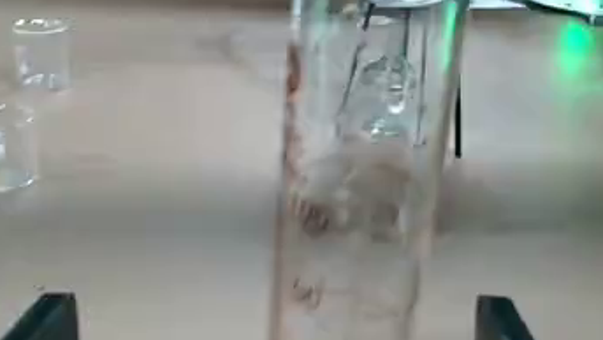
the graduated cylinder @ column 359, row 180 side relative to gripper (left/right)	right
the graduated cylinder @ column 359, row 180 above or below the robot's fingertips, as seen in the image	above
